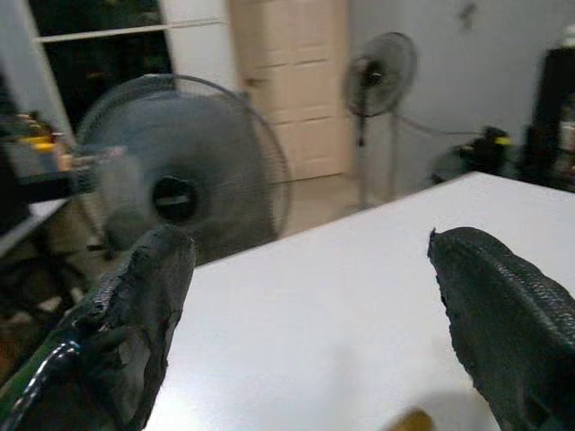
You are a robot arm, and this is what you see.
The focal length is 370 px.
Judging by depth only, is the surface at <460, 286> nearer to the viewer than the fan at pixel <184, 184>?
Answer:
Yes
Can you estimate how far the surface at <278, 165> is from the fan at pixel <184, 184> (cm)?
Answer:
18.9 cm
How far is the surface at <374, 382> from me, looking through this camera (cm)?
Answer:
28.7 cm
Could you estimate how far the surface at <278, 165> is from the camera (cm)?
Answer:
73.5 cm
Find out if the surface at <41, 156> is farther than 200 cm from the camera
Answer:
No
